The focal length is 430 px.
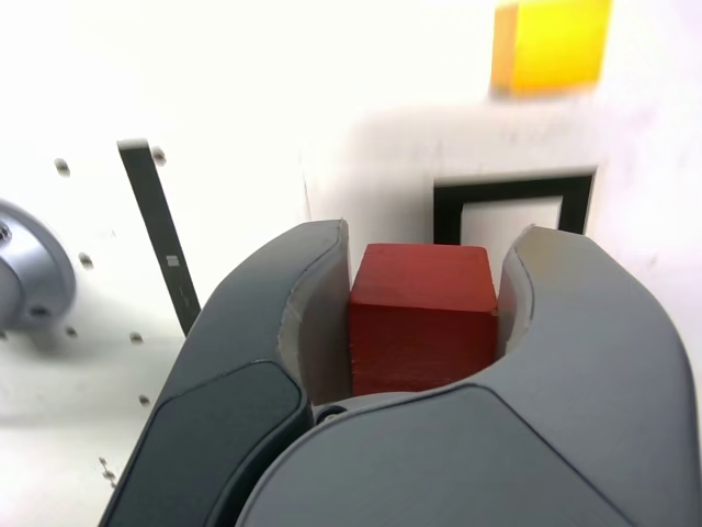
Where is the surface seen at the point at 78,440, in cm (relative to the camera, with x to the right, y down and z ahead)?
(-24.8, 16.3, 39.1)

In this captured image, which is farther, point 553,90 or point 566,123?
point 566,123

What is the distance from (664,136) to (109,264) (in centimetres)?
36.4

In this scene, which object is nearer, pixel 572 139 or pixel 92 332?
pixel 572 139

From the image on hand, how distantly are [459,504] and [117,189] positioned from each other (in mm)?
287

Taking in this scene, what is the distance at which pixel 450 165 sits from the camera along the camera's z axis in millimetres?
259

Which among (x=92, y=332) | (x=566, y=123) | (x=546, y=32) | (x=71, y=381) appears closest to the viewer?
(x=546, y=32)

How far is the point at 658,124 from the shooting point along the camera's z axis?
0.797ft

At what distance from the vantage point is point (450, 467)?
5.3 centimetres

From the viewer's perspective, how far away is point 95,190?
0.28 m

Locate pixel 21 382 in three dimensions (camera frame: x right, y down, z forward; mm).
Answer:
(-276, 100, 359)

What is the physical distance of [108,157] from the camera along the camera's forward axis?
0.26 m

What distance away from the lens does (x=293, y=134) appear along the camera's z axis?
0.25m

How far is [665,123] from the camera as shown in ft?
0.80

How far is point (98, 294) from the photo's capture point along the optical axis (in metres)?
0.31

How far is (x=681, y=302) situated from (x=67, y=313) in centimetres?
44.8

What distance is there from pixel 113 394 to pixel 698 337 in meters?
0.46

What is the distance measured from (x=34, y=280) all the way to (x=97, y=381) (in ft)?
0.36

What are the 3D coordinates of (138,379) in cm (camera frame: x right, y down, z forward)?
(-17.3, 9.5, 35.1)

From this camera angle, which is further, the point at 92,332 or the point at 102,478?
the point at 102,478

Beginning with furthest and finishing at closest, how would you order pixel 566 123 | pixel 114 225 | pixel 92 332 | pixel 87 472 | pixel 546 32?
pixel 87 472
pixel 92 332
pixel 114 225
pixel 566 123
pixel 546 32

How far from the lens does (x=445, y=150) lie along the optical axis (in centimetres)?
25.5

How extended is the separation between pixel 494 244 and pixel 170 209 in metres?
0.21
